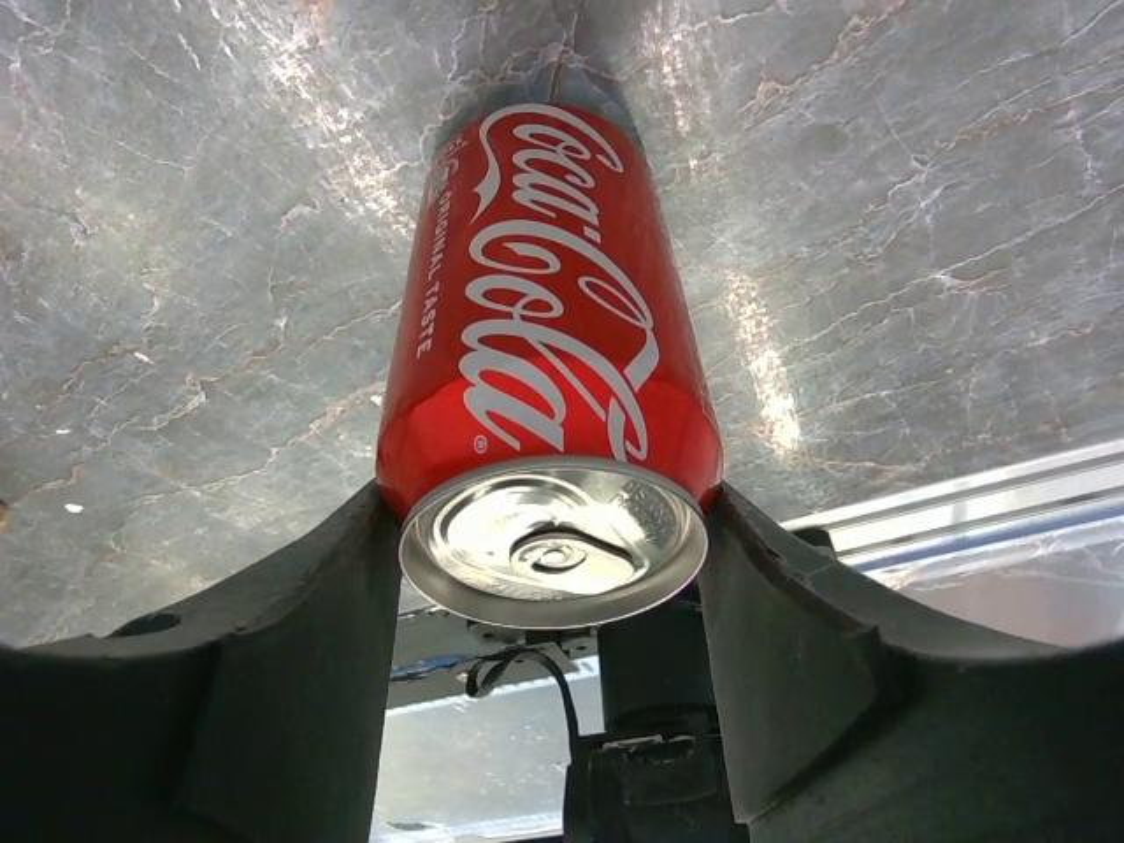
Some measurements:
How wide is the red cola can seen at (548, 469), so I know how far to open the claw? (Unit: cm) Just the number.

6.2

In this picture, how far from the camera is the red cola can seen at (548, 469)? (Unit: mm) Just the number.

110

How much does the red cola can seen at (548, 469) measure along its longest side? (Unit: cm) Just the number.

11.9

